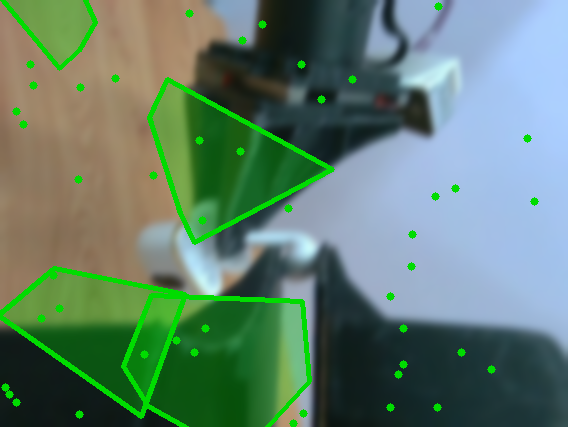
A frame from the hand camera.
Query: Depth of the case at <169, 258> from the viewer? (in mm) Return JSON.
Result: {"answer_mm": 191}
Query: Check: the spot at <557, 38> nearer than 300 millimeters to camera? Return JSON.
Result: {"answer": false}
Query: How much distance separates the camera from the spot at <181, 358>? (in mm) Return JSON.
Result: {"answer_mm": 38}
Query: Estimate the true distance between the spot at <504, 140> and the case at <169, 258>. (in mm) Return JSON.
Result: {"answer_mm": 484}
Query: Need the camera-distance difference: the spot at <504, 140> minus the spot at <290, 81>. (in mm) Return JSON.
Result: {"answer_mm": 350}
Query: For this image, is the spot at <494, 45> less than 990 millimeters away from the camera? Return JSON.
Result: {"answer": true}
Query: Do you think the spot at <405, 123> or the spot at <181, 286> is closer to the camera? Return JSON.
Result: {"answer": "spot at <181, 286>"}
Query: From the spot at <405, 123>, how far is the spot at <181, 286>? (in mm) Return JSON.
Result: {"answer_mm": 175}
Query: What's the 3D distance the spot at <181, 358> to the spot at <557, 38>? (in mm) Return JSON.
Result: {"answer_mm": 623}
